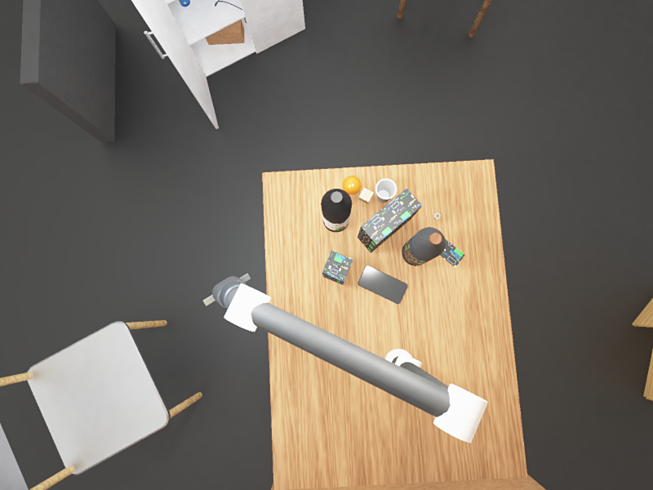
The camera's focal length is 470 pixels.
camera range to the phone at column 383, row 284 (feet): 4.9
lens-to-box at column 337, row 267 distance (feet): 4.3
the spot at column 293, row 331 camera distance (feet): 2.9
